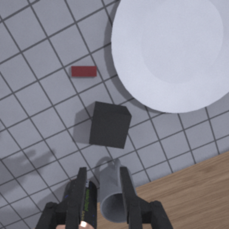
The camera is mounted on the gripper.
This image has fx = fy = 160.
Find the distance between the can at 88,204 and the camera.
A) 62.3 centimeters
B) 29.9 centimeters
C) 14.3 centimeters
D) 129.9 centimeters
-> B) 29.9 centimeters
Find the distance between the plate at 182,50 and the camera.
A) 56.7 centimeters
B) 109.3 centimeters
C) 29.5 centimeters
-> C) 29.5 centimeters
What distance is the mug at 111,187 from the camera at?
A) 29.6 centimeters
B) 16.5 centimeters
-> A) 29.6 centimeters
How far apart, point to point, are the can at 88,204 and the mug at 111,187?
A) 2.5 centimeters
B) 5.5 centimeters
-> B) 5.5 centimeters
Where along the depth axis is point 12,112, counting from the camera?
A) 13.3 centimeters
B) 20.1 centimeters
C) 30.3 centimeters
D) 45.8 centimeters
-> C) 30.3 centimeters
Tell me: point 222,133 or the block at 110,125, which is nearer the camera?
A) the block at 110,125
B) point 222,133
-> A) the block at 110,125
